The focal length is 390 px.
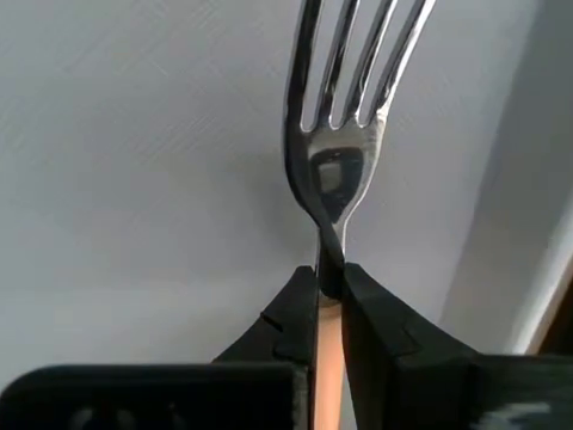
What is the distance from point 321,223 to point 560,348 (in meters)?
0.12

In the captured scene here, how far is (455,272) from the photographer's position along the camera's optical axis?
12.9cm

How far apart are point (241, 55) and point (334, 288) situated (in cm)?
6.0

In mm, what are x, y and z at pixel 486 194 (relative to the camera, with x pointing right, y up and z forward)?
(60, 6, 115)

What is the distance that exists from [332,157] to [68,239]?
7.3cm

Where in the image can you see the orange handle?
[328,352]

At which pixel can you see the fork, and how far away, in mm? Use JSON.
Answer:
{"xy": [345, 96], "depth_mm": 90}

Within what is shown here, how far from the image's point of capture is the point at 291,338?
0.212 feet

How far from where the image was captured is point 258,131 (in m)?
0.10

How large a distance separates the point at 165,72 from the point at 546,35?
92mm

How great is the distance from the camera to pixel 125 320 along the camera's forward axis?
119 millimetres

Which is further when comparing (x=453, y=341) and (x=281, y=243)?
(x=281, y=243)

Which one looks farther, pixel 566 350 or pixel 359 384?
pixel 566 350

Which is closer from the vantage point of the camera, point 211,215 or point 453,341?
point 453,341

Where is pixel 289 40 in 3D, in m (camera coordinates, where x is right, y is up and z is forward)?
(0.001, 0.040, 0.089)

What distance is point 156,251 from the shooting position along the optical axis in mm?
110

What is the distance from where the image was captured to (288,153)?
9.3 cm

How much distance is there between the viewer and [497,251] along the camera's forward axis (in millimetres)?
118

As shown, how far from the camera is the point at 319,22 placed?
0.284 feet
